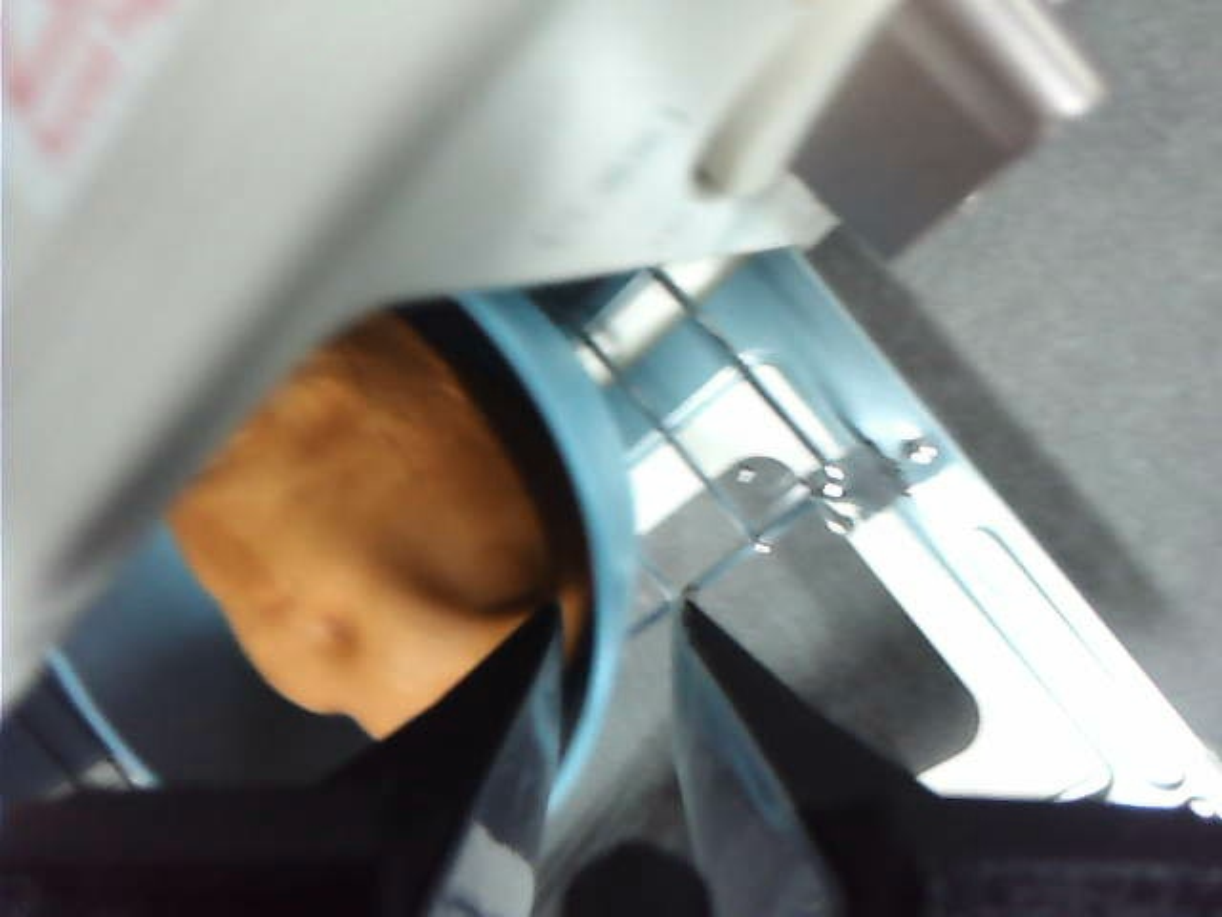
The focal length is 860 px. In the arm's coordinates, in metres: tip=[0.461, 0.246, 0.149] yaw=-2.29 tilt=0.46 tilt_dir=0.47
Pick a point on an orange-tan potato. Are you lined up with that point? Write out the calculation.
Orange-tan potato: at (371, 554)
Where the gripper would land: (625, 621)
Error right in the image ≈ -0.039 m
Error up in the image ≈ 0.008 m
Image right, in the arm's axes = (cos(yaw), sin(yaw)) = (cos(-2.29), sin(-2.29)) = (-0.659, -0.752)
Image up, in the arm's axes = (-sin(yaw), cos(yaw)) = (0.752, -0.659)
Move = error right × image right + error up × image up = -0.039 × (-0.659, -0.752) + 0.008 × (0.752, -0.659) = (0.032, 0.024) m
Target = tip + move = (0.461, 0.246) + (0.032, 0.024) = (0.493, 0.270) m
Length of the move = √(0.032² + 0.024²) = 0.040 m
Lined up (within 0.02 m)? 0.040 ≥ 0.02, so no
